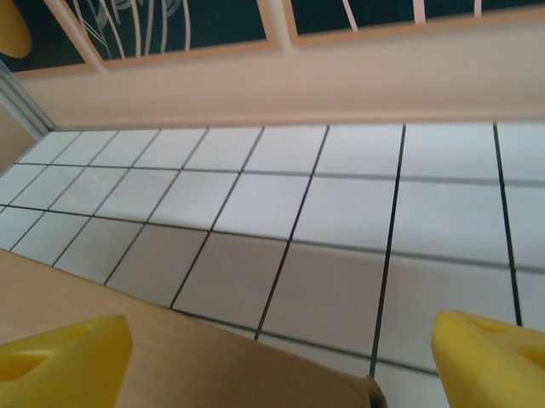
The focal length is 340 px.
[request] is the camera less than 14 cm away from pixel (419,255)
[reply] no
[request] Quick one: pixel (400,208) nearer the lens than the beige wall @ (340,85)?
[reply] yes
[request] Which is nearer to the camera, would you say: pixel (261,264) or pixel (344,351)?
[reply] pixel (344,351)
